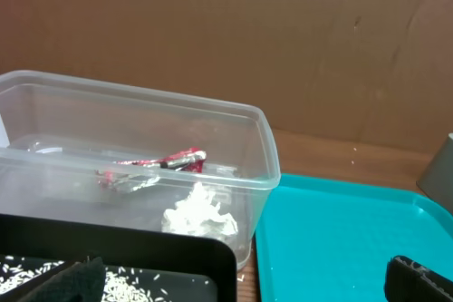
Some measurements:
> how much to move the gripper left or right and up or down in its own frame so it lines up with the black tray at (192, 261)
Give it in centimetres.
left 5.0 centimetres / down 13.1 centimetres
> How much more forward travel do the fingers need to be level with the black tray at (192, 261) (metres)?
~0.135 metres
